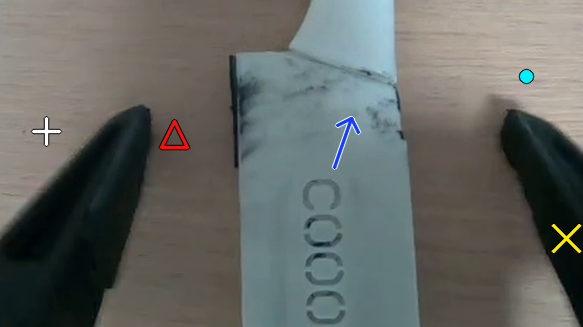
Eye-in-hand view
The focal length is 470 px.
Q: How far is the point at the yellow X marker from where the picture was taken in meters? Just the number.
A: 0.096
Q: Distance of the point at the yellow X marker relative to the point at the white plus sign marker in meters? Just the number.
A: 0.148
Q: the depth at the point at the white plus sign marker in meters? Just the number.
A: 0.150
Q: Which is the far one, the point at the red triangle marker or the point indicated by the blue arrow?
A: point at the red triangle marker
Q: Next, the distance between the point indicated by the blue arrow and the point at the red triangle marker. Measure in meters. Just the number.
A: 0.060
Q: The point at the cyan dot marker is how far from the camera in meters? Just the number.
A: 0.147
